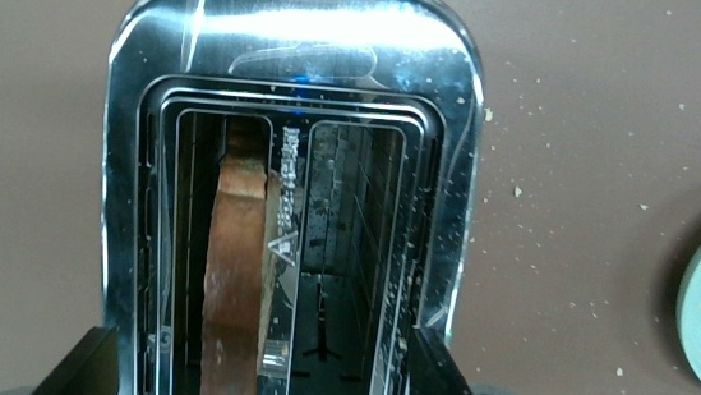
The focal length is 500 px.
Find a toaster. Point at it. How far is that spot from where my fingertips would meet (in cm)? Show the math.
Where the fingertips would meet: at (265, 336), depth: about 16.4 cm
Toaster: at (345, 74), depth: about 18.4 cm
Ahead = object depth - fingertip depth = 18.4 - 16.4 = 2.0 cm
Right of the fingertips: about 2.8 cm
Down from the fingertips: about -9.0 cm
Total distance = sqrt(ahead^2 + right^2 + down^2) = sqrt(2.0^2 + 2.8^2 + (-9.0)^2) = 9.6 cm
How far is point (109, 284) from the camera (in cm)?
20.5
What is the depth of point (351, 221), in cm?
25.6
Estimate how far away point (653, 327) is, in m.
0.40
